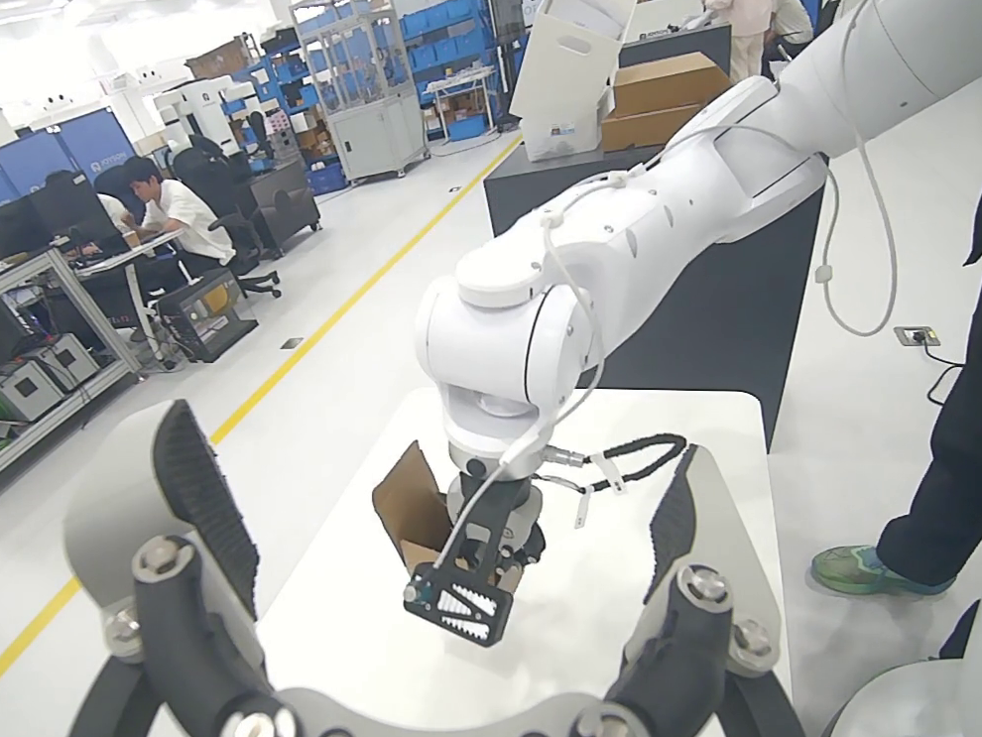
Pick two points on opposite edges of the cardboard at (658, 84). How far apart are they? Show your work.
Real size ≈ 22.6 cm
Edges: (614, 90), (726, 75)
Size in pixels = √((726 - 614)² + (90 - 75)²) = 113 px
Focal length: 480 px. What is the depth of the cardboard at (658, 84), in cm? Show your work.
Depth = focal length · real size / size in pixels = 480 · 22.6 / 113 = 96.0 cm
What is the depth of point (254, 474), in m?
1.996
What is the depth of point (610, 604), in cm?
52.3
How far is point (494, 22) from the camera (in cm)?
624.9
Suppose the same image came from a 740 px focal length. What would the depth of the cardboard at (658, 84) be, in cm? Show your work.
Depth = focal length · real size / size in pixels = 740 · 22.6 / 113 = 148.0 cm
